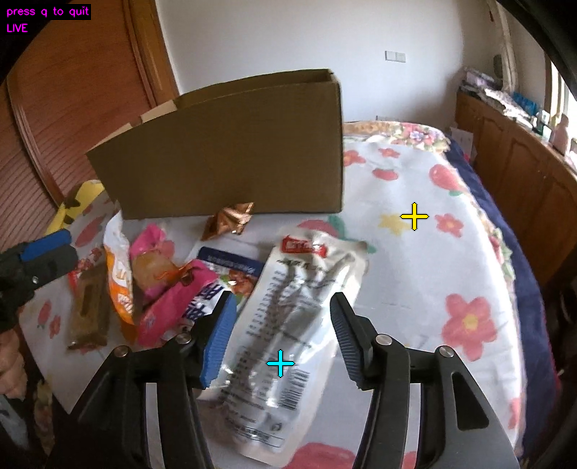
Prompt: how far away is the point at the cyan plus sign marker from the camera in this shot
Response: approx. 4.4 in

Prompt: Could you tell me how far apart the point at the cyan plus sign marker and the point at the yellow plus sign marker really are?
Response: approx. 7.2 in

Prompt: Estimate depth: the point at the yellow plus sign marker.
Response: approx. 7.7 in

